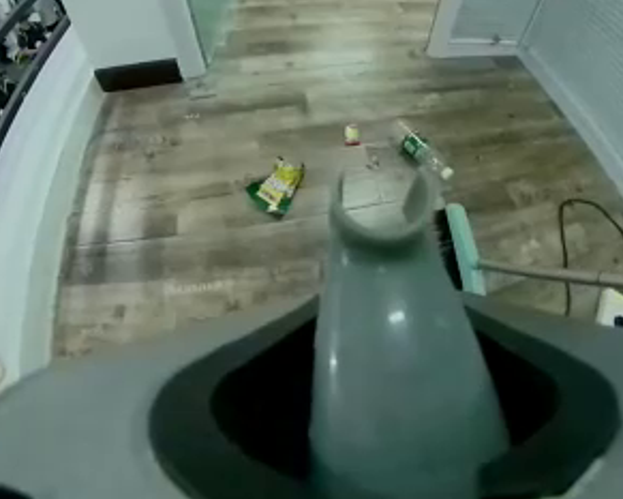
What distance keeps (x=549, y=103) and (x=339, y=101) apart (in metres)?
0.845

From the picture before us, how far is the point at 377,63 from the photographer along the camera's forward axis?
1.042 m

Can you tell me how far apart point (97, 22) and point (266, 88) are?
0.596m

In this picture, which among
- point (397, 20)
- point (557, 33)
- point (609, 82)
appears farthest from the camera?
point (397, 20)

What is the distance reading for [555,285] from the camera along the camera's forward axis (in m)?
0.719

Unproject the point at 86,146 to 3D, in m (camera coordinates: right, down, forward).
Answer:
(-0.735, -0.278, 0.933)

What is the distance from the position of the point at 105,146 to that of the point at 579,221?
147.2 centimetres

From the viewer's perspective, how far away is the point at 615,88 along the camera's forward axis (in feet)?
2.262

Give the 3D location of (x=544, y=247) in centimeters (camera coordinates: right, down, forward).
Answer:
(62.3, 3.1, 75.8)

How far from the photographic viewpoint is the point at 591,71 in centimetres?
75.5

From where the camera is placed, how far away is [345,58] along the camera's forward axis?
41.41 inches

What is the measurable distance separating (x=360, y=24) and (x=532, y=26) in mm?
763

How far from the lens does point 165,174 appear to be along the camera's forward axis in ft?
2.912

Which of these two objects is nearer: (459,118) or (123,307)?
(123,307)

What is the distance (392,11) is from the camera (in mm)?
1193

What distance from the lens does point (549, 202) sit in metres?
0.805

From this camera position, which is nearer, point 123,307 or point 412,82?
point 123,307
